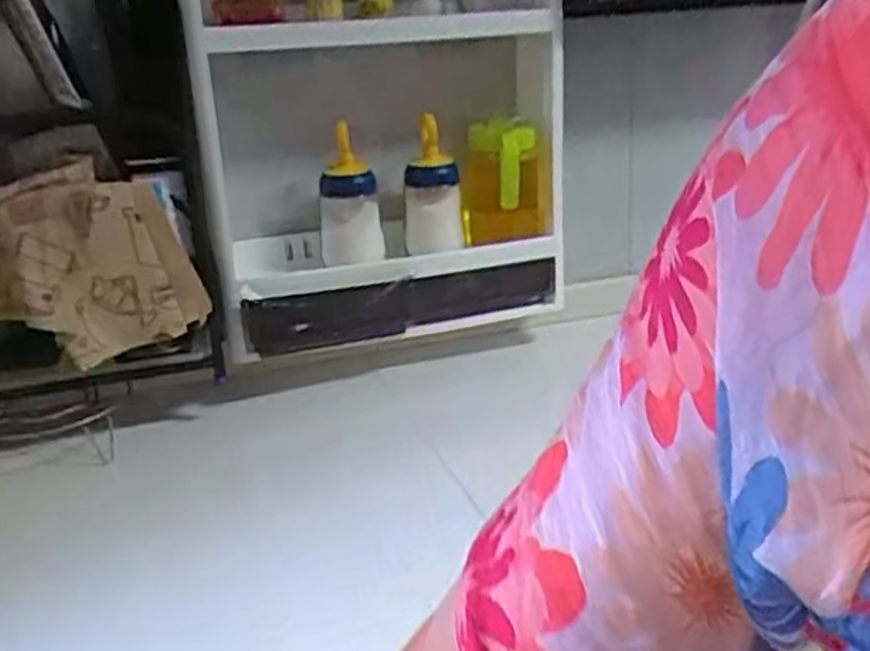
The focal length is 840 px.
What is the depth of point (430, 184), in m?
0.976
